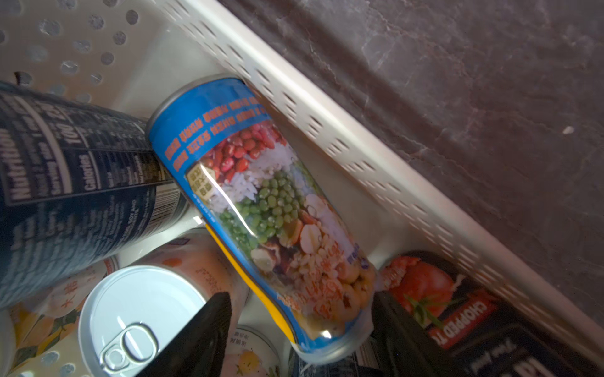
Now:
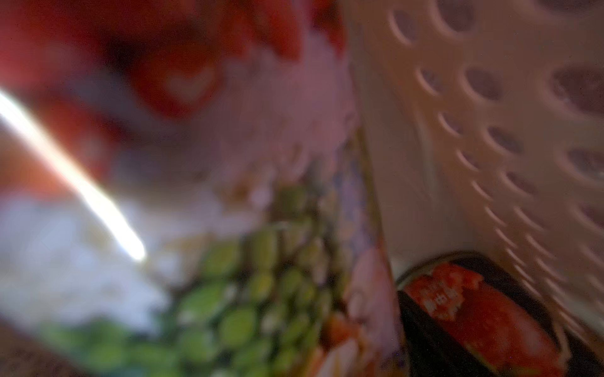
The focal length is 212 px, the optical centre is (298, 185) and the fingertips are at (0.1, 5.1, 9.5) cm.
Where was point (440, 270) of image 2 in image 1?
[395, 260]
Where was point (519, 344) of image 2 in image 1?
[431, 285]
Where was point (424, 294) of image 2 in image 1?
[385, 278]
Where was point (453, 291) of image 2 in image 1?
[400, 269]
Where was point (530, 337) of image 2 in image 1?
[439, 280]
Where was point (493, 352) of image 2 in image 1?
[417, 293]
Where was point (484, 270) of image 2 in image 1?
[424, 256]
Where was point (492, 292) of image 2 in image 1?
[424, 264]
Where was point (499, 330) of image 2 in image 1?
[422, 281]
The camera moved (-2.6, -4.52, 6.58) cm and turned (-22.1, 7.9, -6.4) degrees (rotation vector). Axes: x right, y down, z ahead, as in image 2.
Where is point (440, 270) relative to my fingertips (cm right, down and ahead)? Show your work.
Match in image 1: (395, 260)
Lens distortion: small
Corrected for the turn = (395, 260) rotated by (22.1, -7.9, 6.4) degrees = (353, 181)
Shift in y = 181 - 270 = -89 px
Pixels from centre = 181 - 185 = -4 px
Depth = (focal length × move down - pixels from centre × move ahead) / shift = (212 × (-4.52) - (-4) × 6.58) / (-89) = (-958.24 - (-26.32)) / (-89) = -931.92 / (-89) = 10.5 cm
Right of the camera ≈ 7.1 cm
Down from the camera ≈ 4.0 cm
Offset = (right, down, depth) - fingertips = (7.1, 4.0, 10.5) - (0.1, 5.1, 9.5) = (7.0, -1.1, 1.0) cm
If I closed now, would that point be between the fingertips? no
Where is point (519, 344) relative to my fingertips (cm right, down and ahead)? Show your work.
Match in image 1: (431, 285)
Lens distortion: small
Corrected for the turn = (431, 285) rotated by (22.1, -7.9, 6.4) degrees = (377, 204)
Shift in x = 377 - 519 = -142 px
Pixels from centre = 377 - 298 = 79 px
Depth = (focal length × move right - pixels from centre × move ahead) / shift = (212 × (-2.6) - 79 × 6.58) / (-142) = (-551.2 - 519.82) / (-142) = -1071.02 / (-142) = 7.5 cm
Right of the camera ≈ 7.9 cm
Down from the camera ≈ 5.3 cm
Offset = (right, down, depth) - fingertips = (7.9, 5.3, 7.5) - (0.1, 5.1, 9.5) = (7.8, 0.2, -2.0) cm
If I closed now, would that point be between the fingertips? no
